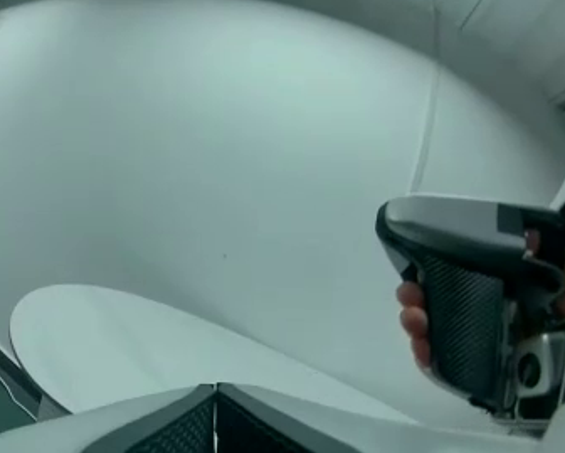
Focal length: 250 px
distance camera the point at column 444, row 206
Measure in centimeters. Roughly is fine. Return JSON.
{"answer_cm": 13}
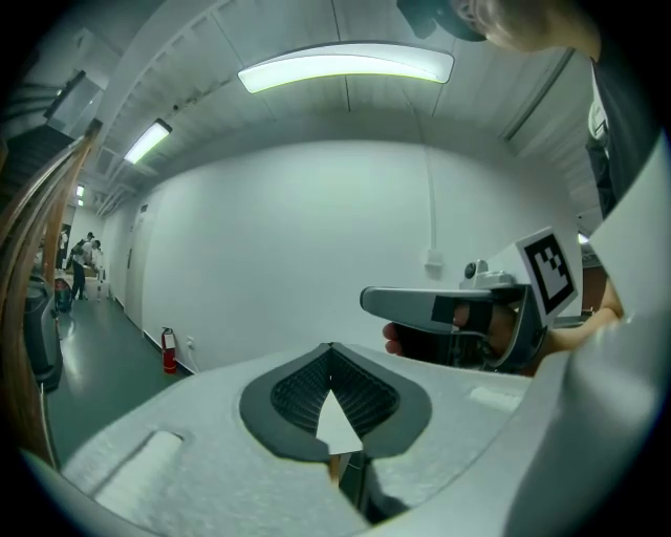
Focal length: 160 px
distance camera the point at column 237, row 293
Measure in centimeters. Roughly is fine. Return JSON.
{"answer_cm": 102}
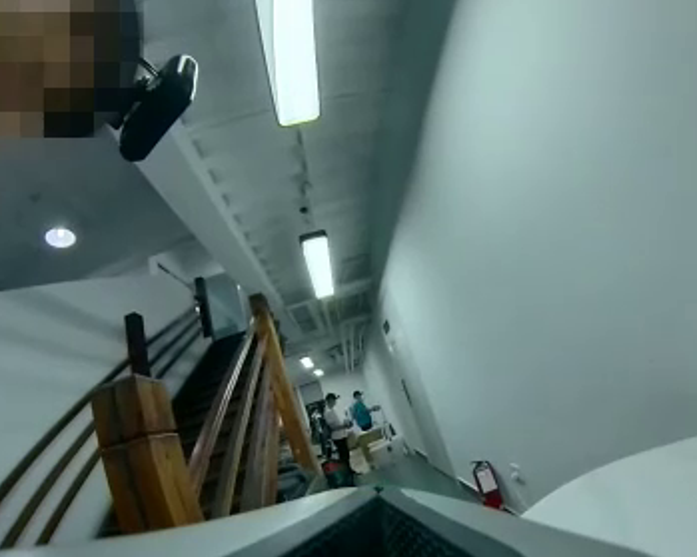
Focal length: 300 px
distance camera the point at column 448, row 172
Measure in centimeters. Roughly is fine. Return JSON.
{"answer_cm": 127}
